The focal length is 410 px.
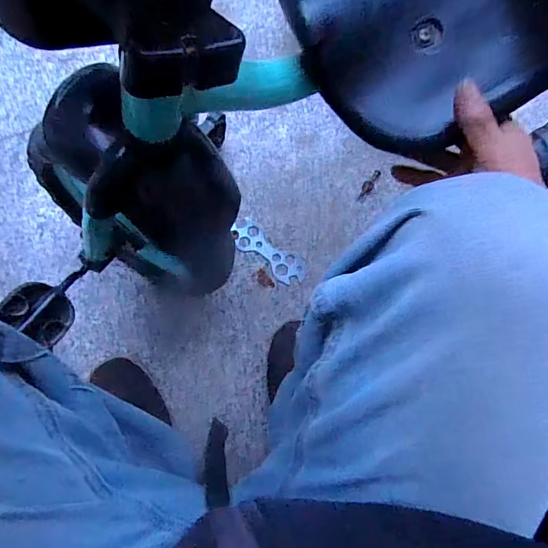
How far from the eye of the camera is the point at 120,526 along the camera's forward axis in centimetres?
25.4

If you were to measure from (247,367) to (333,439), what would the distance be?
334 millimetres

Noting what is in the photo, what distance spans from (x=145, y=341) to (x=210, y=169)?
0.296m

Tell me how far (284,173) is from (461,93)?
32.4 cm

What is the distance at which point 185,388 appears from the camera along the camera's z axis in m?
0.544

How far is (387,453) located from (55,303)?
29.5 cm

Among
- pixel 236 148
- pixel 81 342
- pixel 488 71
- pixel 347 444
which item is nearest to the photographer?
pixel 347 444

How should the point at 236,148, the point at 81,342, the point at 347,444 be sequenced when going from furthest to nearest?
the point at 236,148
the point at 81,342
the point at 347,444

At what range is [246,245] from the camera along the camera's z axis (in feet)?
1.891

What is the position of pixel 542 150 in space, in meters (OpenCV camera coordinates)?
(0.298, -0.137, 0.458)

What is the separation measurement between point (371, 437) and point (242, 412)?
0.358 metres

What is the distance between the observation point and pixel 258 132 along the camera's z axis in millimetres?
595

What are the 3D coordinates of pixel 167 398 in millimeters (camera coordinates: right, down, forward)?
(-138, 162, 535)

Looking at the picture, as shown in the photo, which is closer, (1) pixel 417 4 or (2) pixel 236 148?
(1) pixel 417 4

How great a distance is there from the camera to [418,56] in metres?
0.327

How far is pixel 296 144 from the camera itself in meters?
0.603

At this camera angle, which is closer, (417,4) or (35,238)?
(417,4)

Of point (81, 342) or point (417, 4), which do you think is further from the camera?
point (81, 342)

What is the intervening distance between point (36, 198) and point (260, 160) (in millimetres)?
307

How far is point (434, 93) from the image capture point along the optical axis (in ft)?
1.086

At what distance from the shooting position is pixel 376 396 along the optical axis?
211 mm

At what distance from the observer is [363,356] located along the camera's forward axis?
0.684 ft

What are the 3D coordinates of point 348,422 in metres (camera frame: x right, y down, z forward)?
(0.041, 0.081, 0.226)
